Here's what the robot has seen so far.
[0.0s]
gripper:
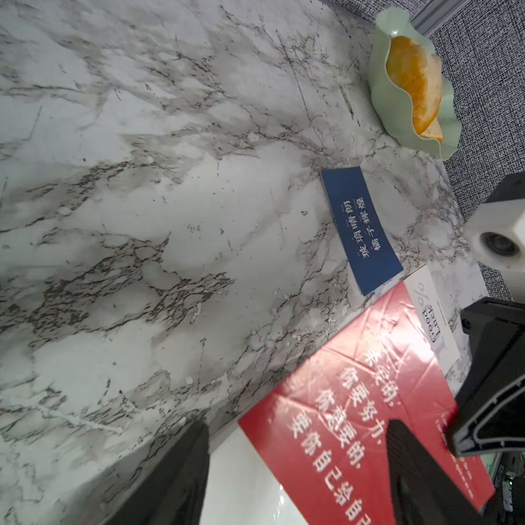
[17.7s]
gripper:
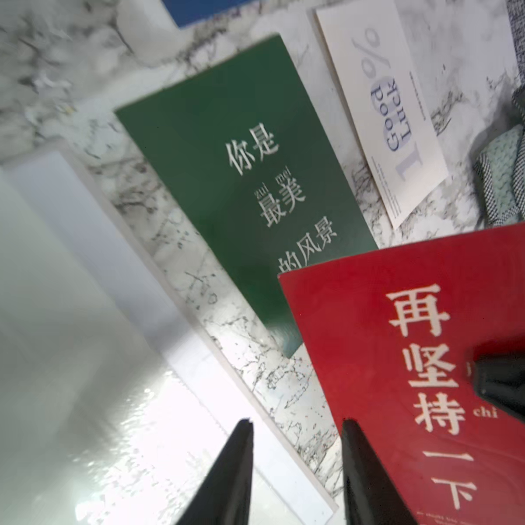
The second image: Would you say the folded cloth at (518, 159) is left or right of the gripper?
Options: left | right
right
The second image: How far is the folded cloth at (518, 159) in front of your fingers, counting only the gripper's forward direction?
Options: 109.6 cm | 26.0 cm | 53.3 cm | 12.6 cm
26.0 cm
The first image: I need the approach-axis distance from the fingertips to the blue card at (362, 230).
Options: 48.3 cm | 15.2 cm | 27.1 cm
27.1 cm
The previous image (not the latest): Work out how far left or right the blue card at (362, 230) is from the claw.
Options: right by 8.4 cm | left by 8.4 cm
right by 8.4 cm
